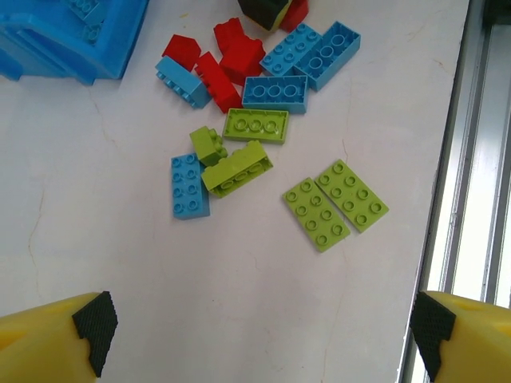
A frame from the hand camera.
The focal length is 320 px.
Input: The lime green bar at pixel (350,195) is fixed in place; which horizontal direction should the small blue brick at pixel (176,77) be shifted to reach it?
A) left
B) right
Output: B
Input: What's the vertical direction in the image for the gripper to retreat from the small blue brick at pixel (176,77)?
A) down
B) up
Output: A
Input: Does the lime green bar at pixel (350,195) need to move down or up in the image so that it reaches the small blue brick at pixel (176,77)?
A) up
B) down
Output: A
